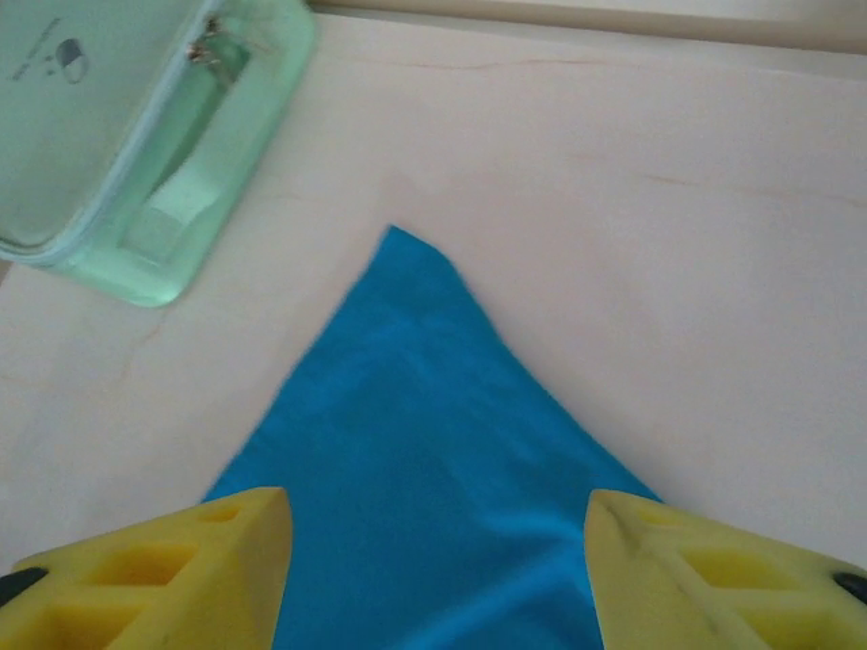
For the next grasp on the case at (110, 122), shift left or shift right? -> Left.
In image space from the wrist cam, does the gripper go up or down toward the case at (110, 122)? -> Up.
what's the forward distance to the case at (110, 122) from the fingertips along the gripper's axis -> 259 mm.
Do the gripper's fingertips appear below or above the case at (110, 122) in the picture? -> Below.
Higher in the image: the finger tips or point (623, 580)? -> The finger tips.
